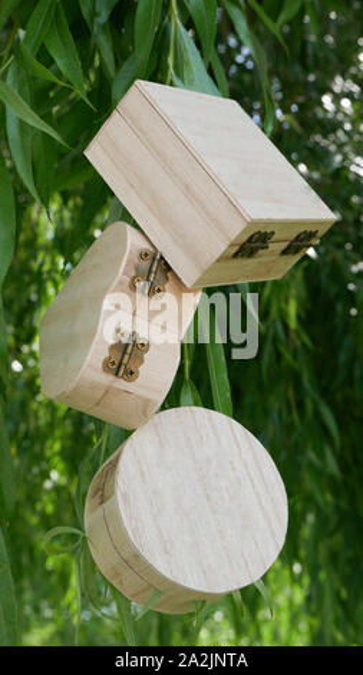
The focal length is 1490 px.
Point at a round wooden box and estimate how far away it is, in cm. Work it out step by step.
Position in the image: (185, 510)
Edges: (105, 575), (263, 448)
Size in the image = √((263 − 105)² + (575 − 448)²) = 203 px
Actual size ≈ 7.5 cm
Distance from the camera = focal length × actual size ÷ size in the image = 1490 × 7.5 ÷ 203 = 55.0 cm
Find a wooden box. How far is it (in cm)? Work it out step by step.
Position in the image: (205, 187)
Edges: (114, 112), (300, 256)
Size in the image = √((300 − 114)² + (256 − 112)²) = 235 px
Actual size ≈ 8.5 cm
Distance from the camera = focal length × actual size ÷ size in the image = 1490 × 8.5 ÷ 235 = 53.9 cm
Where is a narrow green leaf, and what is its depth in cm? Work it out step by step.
Position in the image: (20, 134)
Edges: (12, 63), (36, 200)
Size in the image = √((36 − 12)² + (200 − 63)²) = 139 px
Actual size ≈ 5.7 cm
Distance from the camera = focal length × actual size ÷ size in the image = 1490 × 5.7 ÷ 139 = 61.1 cm
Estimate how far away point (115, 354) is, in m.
0.533
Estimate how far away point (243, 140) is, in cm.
56.0
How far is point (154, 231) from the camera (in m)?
0.544
